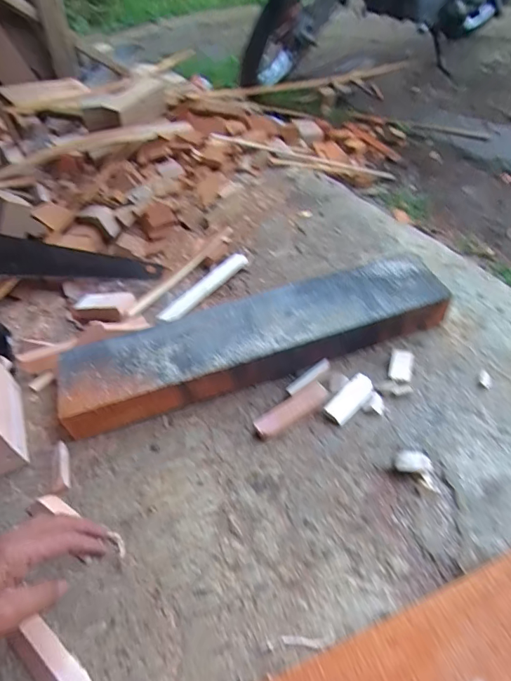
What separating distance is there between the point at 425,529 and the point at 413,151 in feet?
3.799

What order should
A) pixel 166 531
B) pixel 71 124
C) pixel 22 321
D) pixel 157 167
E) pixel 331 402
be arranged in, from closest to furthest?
pixel 166 531, pixel 331 402, pixel 22 321, pixel 157 167, pixel 71 124

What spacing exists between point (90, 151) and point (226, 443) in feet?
2.739

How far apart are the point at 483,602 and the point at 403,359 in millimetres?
312

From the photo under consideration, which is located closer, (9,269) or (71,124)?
(9,269)

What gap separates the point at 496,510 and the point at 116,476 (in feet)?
1.507

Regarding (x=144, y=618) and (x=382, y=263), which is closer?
(x=144, y=618)

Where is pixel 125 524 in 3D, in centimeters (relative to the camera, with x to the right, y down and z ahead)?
(-15.5, 22.0, 51.5)

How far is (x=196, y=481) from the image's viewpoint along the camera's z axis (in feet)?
1.800

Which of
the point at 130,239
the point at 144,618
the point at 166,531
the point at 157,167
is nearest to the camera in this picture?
the point at 144,618

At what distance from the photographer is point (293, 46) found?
1.597 metres

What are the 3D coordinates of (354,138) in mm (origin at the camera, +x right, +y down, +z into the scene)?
(318, -647, 1383)

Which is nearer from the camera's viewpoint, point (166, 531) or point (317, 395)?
point (166, 531)

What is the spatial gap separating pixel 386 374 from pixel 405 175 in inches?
32.70

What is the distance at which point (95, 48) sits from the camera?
5.635ft

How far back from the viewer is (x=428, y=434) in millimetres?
557

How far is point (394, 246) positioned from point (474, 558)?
53.5cm

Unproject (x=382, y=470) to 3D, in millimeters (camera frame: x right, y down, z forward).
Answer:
(158, 161, 535)

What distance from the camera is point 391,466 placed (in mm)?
535

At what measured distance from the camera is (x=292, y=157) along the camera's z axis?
1136mm

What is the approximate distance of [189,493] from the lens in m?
0.538

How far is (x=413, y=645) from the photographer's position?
387 millimetres

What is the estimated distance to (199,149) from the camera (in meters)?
1.076
